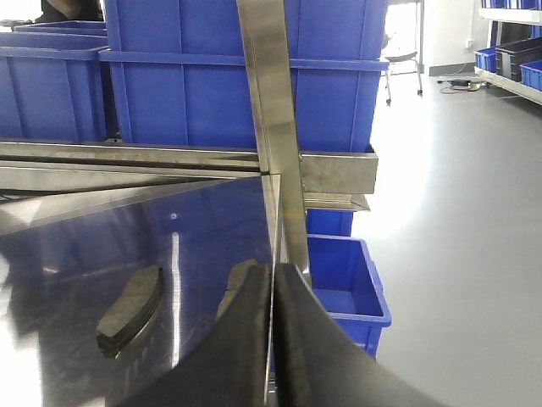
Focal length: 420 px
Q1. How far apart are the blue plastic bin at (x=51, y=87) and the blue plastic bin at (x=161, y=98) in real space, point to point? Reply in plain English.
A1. The actual distance between the blue plastic bin at (x=51, y=87) and the blue plastic bin at (x=161, y=98) is close to 190 mm.

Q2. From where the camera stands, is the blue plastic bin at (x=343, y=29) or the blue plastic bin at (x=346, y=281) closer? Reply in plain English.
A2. From the camera's viewpoint, the closer of the blue plastic bin at (x=343, y=29) and the blue plastic bin at (x=346, y=281) is the blue plastic bin at (x=343, y=29).

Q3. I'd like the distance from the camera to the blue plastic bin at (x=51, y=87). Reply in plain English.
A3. The blue plastic bin at (x=51, y=87) lies at roughly 729 mm from the camera.

